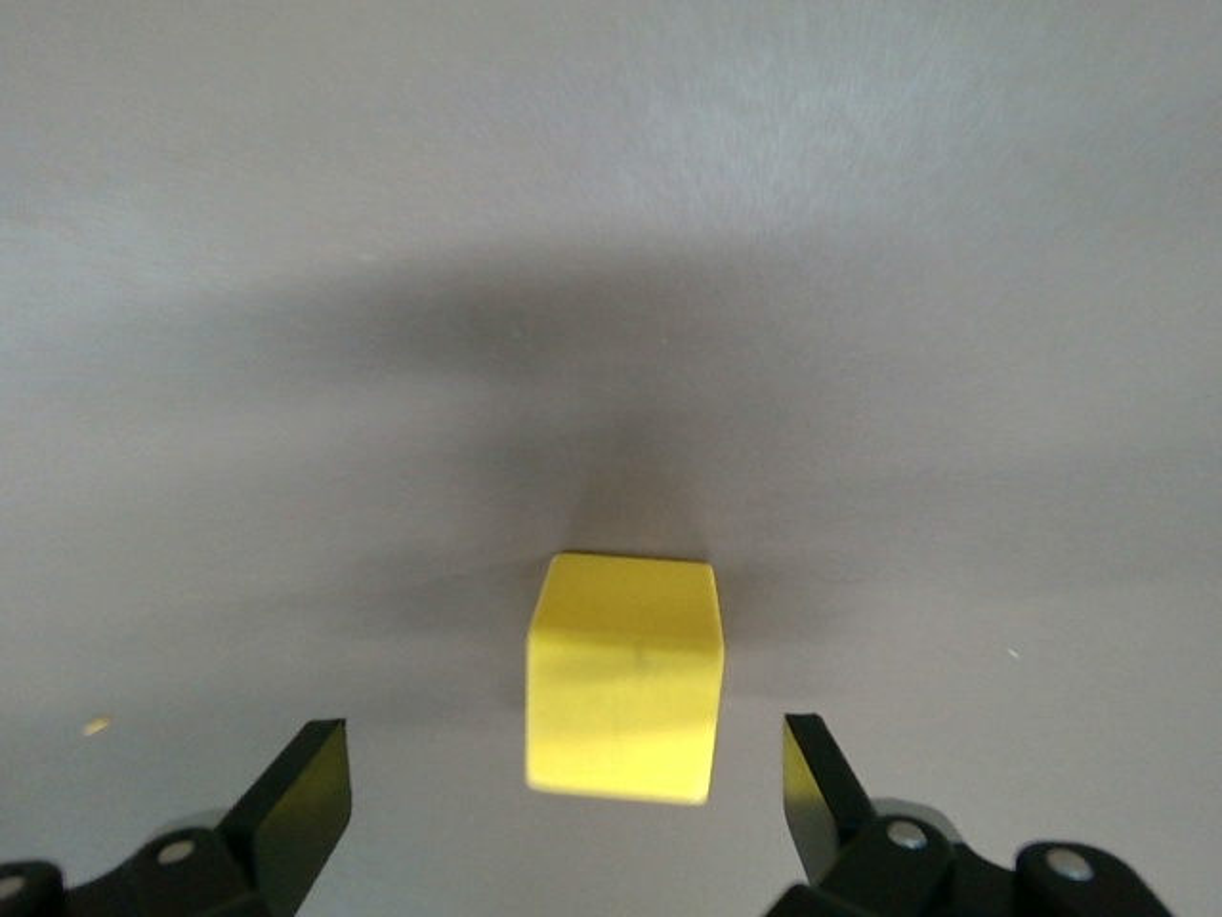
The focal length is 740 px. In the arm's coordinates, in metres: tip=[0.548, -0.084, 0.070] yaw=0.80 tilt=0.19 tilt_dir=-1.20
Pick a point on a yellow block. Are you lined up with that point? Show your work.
Yellow block: at (625, 654)
Going straight down, the gripper lands at: (583, 654)
Gap right in the image: about 0.011 m
Gap up in the image: about 0.000 m
Image right, in the arm's axes = (cos(yaw), sin(yaw)) = (cos(0.80), sin(0.80)) = (0.697, 0.717)
Image up, in the arm's axes = (-sin(yaw), cos(yaw)) = (-0.717, 0.697)
Move = gap right * image right + gap up * image up = 0.011 * (0.697, 0.717) + 0.000 * (-0.717, 0.697) = (0.008, 0.008) m
New position = tip + move = (0.548, -0.084) + (0.008, 0.008) = (0.556, -0.076) m
Distance to move = sqrt(0.008^2 + 0.008^2) = 0.011 m
Lined up (within 0.02 m)? 0.011 < 0.02, so yes
